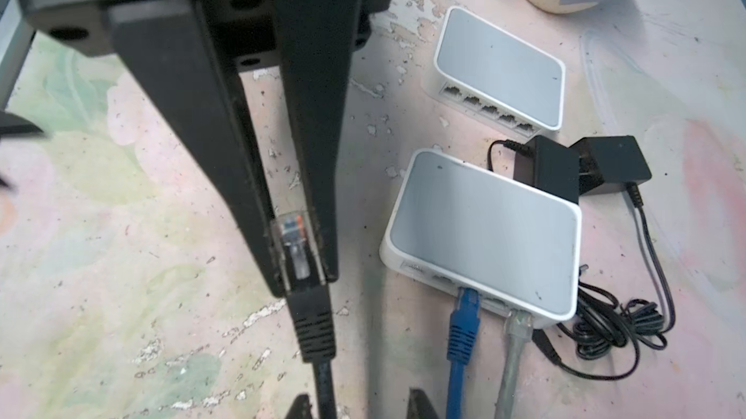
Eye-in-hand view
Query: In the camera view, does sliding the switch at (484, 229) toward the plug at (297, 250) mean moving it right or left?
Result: Left
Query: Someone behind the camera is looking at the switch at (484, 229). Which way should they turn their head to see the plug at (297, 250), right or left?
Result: Left
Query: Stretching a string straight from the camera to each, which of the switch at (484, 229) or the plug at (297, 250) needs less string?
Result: The plug
